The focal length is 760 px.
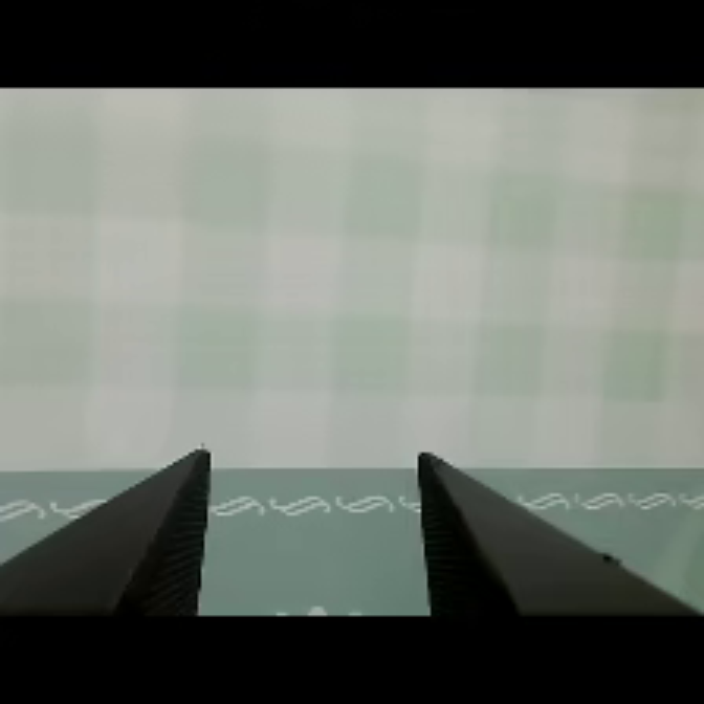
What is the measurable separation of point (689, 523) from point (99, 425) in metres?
0.333

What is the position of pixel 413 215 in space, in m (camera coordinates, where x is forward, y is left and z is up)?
(0.376, -0.042, 0.074)

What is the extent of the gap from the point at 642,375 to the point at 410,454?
0.463 ft

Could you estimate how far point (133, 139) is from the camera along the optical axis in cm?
34.2

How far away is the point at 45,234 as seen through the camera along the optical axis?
337 mm

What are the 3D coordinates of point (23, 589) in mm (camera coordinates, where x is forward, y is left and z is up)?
(72, 29, -22)

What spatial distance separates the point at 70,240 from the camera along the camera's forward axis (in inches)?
13.38

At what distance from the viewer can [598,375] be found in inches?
16.25

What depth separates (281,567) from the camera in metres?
0.380

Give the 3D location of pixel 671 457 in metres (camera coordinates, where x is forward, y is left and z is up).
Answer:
(0.430, -0.195, -0.053)

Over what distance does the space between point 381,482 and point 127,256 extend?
0.169 m

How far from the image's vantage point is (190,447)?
14.31 inches

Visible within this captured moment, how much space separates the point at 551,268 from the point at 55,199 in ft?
0.816

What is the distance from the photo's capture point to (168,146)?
1.134 feet

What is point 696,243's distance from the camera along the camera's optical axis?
41.7 cm

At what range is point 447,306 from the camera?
0.387 meters

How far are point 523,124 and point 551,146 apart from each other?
2.0 cm

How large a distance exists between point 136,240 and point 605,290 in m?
0.246
